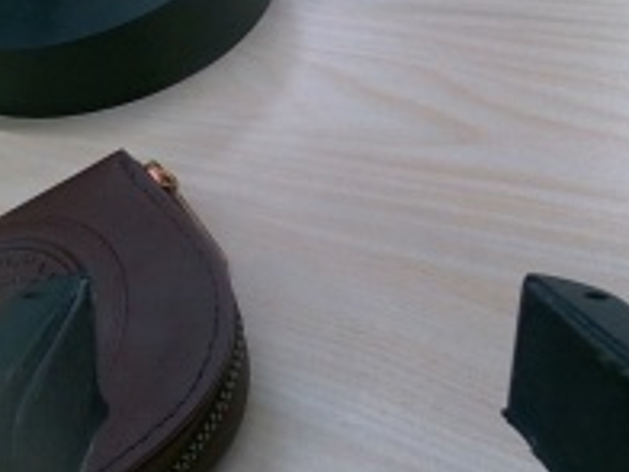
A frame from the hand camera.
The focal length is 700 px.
Work out how far the brown pouch seen at (x=158, y=309) is from the camera's viewpoint. Use centimetres. Reply in plain English.

That's 14.6 centimetres.

Report the depth value at point (x=364, y=162). Use centimetres. Reply in plain English.

Point (x=364, y=162) sits about 21.5 centimetres away.

does point (x=203, y=197) sit further than 12 centimetres away from the lens
(Y/N)

Y.

Estimate depth: point (x=136, y=419). Use centimetres. Reply in plain English.

Point (x=136, y=419) sits about 13.2 centimetres away.

What's the depth of point (x=267, y=110) in this frame, in centimetres? Reply in plain English.

I'd estimate 23.4 centimetres.

